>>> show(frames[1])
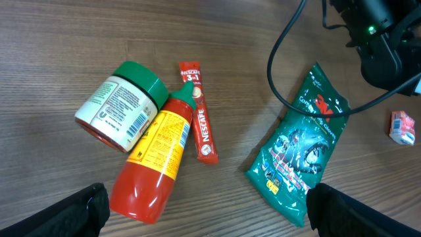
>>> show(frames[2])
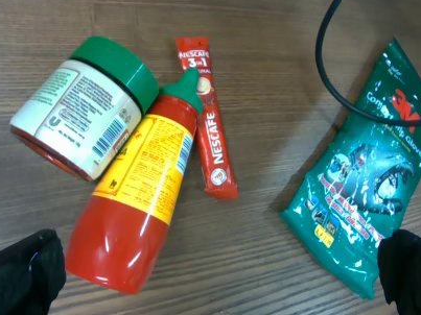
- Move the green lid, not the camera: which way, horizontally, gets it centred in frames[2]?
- right
